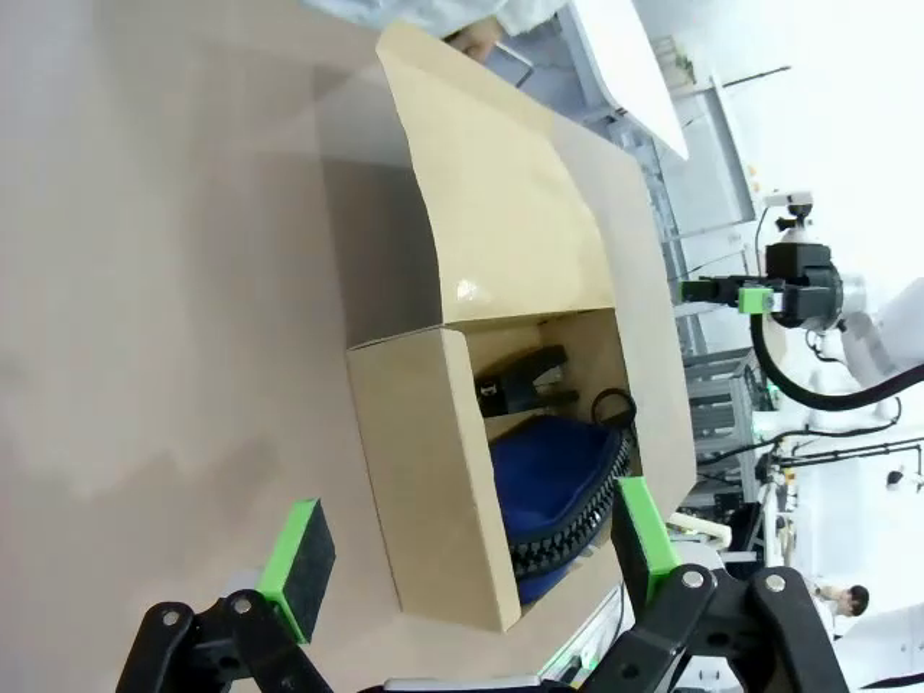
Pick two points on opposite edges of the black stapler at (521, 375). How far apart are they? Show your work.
Physical size ≈ 4.8 cm
Endpoints: (516, 355), (530, 409)
Apparent size = √((530 − 516)² + (409 − 355)²) = 56 px
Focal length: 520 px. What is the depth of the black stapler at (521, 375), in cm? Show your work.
Distance = focal length × physical size / apparent size = 520 × 4.8 / 56 = 44.6 cm
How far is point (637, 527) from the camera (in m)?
0.12
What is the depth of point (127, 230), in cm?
22.1
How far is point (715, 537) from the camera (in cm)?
122.0
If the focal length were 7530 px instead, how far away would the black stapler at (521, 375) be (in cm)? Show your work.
Distance = focal length × physical size / apparent size = 7530 × 4.8 / 56 = 645.4 cm
